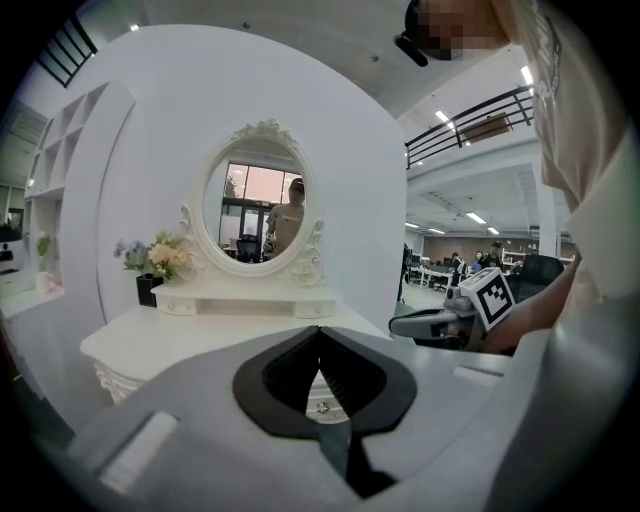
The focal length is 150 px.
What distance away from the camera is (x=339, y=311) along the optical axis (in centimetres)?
69.4

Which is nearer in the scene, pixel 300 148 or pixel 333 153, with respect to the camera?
pixel 300 148

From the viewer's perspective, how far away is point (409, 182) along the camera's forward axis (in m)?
3.09

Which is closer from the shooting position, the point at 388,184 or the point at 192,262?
the point at 192,262

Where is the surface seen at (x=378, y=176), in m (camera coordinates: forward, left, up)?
(0.856, -0.366, 0.478)

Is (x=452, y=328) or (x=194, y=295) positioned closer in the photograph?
(x=452, y=328)

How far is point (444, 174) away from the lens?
2246 mm

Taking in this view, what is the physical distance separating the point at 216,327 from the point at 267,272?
0.30 meters

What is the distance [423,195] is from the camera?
3.38 m

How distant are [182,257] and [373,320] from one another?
1.09 meters

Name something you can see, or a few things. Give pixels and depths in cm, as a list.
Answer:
- drawer [322, 392]: 29.8 cm
- white wall [381, 151]: 85.6 cm

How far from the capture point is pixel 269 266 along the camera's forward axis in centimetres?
64.9

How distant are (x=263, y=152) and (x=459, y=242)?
6045 mm

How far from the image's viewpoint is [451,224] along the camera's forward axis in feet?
14.36

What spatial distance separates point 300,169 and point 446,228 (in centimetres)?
598.0

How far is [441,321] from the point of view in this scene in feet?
0.58

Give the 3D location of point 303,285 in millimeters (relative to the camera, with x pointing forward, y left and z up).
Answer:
(703, 79, -157)

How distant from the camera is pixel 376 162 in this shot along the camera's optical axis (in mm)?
845
